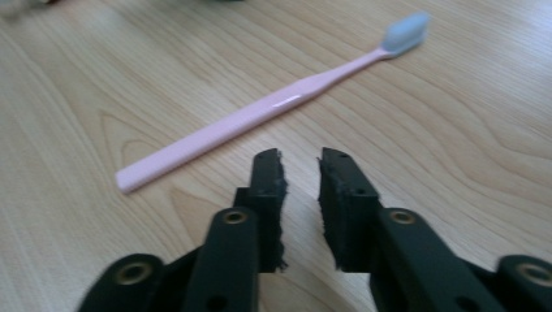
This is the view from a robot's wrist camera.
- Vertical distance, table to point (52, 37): 0 mm
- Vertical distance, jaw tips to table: 23 mm
